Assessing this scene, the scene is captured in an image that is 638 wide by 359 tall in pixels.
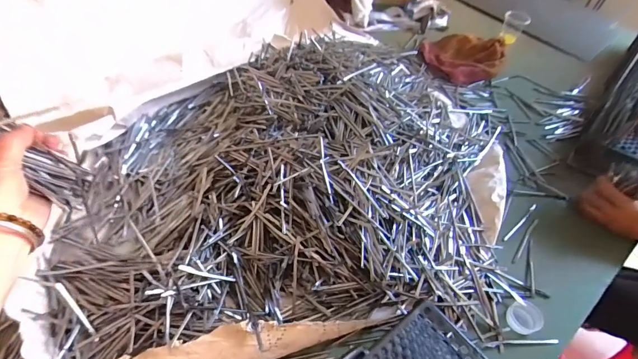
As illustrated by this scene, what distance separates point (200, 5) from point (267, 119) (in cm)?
52.1

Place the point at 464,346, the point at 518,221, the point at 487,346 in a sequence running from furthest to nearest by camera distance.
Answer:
the point at 518,221 → the point at 487,346 → the point at 464,346

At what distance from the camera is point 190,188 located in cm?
57.4

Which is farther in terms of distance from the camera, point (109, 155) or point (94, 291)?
point (109, 155)

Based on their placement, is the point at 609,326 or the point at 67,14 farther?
the point at 609,326

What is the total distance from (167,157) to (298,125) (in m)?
0.24

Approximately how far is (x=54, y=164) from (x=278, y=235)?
0.896ft

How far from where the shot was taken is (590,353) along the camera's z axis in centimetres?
91.1

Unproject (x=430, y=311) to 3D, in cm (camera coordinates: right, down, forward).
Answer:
(12.7, 15.1, 40.7)

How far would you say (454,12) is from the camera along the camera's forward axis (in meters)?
1.06

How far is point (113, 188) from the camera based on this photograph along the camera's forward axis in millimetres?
589

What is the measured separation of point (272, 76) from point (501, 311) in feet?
1.79

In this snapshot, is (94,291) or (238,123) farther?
(238,123)

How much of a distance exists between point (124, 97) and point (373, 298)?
25.33 inches

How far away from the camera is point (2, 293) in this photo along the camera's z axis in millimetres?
268

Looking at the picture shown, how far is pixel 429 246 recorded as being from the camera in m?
0.51

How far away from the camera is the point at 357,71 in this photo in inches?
26.49

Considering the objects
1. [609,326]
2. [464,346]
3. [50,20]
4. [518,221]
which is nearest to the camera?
[464,346]

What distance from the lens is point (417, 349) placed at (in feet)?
1.24

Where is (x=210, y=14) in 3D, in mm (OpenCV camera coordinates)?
(-283, -431, 929)

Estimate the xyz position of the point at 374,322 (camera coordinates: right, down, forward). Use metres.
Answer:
(0.068, 0.175, 0.435)

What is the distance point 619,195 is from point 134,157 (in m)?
0.81

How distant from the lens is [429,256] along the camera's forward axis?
0.49 m
